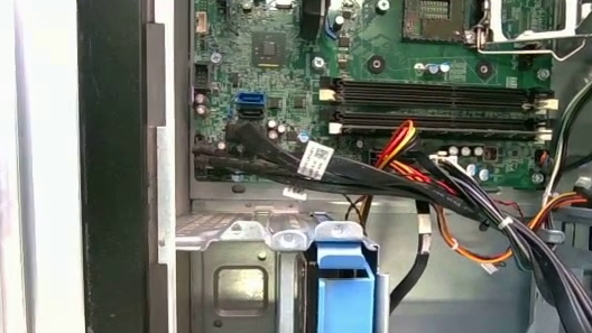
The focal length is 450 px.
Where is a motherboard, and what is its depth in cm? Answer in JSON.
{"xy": [331, 40], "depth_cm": 29.1}
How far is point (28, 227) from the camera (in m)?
0.301
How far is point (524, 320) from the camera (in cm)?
34.0
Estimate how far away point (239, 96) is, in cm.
28.3
